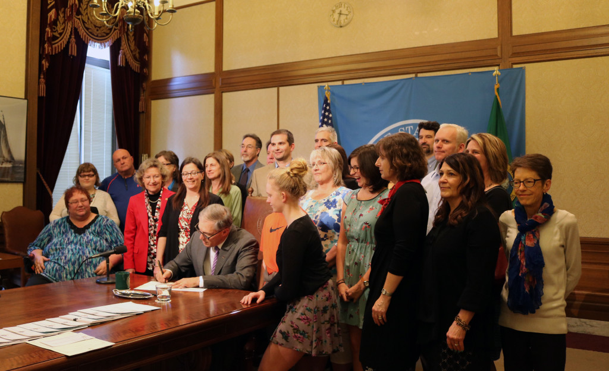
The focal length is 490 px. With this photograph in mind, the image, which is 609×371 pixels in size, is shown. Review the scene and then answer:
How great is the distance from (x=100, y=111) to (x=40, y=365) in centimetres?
597

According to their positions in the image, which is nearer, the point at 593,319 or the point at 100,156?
the point at 593,319

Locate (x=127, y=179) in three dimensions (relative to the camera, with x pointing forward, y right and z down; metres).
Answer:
(5.31, -1.94, -0.07)

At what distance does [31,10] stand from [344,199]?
4.94 metres

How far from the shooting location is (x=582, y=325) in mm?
4535

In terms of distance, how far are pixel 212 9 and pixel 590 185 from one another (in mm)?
5323

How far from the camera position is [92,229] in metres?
3.78

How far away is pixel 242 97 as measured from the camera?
22.0 ft

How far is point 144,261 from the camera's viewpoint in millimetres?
3770

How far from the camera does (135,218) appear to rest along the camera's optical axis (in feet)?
12.6

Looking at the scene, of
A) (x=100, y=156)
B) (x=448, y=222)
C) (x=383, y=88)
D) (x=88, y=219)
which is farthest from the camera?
(x=100, y=156)

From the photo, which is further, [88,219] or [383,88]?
[383,88]

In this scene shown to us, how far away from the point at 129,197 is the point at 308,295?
132 inches

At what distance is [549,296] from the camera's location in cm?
201

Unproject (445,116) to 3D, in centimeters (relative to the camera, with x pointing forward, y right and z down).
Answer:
(521, 151, -74)

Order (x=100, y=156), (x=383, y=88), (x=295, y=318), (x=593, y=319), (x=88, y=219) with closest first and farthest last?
(x=295, y=318)
(x=88, y=219)
(x=593, y=319)
(x=383, y=88)
(x=100, y=156)

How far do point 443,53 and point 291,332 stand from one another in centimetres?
398

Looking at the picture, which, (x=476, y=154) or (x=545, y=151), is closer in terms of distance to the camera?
(x=476, y=154)

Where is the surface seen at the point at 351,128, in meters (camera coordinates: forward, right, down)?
(5.79, 0.56, -0.68)

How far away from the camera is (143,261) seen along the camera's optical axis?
3.77m

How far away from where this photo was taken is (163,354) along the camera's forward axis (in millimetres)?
1992

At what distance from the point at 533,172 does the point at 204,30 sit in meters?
5.96

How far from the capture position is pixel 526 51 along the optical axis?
495cm
